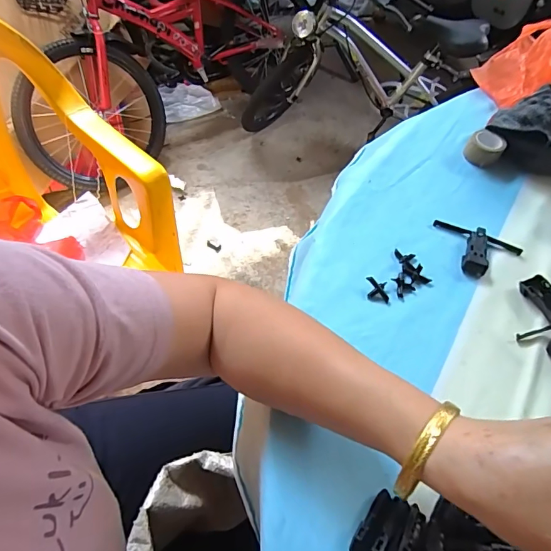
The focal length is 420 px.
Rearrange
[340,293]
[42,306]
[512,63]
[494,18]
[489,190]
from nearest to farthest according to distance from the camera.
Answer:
[42,306], [340,293], [489,190], [512,63], [494,18]

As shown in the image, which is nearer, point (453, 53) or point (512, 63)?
point (512, 63)

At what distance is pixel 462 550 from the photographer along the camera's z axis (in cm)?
27.8

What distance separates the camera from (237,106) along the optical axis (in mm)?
1861

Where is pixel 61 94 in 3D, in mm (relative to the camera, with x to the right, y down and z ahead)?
(-435, -369, 803)

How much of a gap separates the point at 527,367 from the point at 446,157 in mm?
249

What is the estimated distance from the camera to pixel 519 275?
41.4 cm

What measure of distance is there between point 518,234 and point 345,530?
0.322m

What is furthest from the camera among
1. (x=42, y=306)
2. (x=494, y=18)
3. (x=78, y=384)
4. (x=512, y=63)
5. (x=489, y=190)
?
(x=494, y=18)

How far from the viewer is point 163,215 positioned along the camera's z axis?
2.583 feet

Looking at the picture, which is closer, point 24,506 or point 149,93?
point 24,506

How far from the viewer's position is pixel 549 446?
20.3 centimetres

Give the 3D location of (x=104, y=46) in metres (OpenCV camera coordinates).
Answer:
(-0.595, -0.801, 1.368)

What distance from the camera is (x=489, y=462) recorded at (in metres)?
0.211

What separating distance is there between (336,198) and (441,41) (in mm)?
1154

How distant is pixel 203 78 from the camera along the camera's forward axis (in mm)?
1694

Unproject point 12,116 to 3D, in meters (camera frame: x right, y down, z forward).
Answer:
(-0.862, -0.521, 1.293)

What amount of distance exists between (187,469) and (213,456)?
0.032 meters

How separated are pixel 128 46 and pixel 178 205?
1.948ft

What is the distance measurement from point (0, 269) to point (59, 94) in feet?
2.508

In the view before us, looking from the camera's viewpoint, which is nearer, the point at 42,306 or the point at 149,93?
the point at 42,306

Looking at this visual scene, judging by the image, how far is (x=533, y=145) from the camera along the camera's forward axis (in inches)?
18.31

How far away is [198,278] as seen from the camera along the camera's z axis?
0.345m
